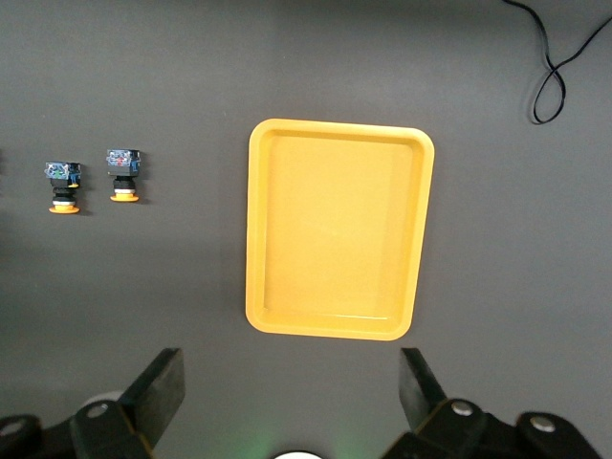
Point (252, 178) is 1 inch above the table.
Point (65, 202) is 1 inch above the table.
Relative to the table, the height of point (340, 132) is 1 inch.
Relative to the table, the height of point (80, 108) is 0 inches.
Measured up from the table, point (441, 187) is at 0 inches.
